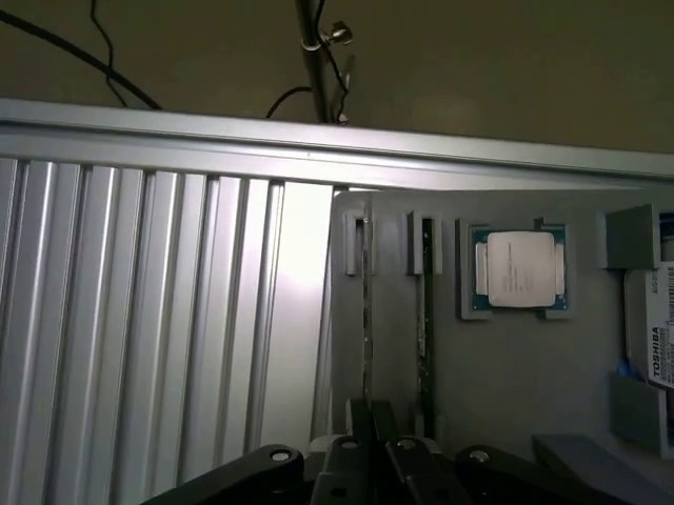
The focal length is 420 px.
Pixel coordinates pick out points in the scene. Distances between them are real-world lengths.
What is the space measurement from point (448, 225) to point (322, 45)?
29.2cm

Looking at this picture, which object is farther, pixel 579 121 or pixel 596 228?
pixel 579 121

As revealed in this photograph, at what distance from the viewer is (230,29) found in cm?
110.5

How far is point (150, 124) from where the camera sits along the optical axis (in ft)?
0.843

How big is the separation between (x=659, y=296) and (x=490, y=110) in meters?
1.008

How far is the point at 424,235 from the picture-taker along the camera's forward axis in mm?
229

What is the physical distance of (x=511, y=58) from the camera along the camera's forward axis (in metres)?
1.103

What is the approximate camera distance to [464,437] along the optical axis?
23.8 cm

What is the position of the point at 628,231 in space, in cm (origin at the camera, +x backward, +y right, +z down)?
(-22.2, 15.8, -1.4)

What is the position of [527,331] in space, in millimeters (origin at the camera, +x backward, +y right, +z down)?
(-241, 111, 44)

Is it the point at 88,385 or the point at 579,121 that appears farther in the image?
the point at 579,121

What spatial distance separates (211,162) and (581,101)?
116.6 cm

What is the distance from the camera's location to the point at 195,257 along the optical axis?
255mm

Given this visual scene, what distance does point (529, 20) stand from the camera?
1.111 metres

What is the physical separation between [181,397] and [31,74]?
4.161 feet

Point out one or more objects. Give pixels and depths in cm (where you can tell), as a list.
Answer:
- ram (367, 316)
- CPU (519, 267): 23.0 cm
- grey holder tray (526, 389): 23.9 cm

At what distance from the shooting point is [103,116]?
0.257 m

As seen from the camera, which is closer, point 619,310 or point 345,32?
point 619,310
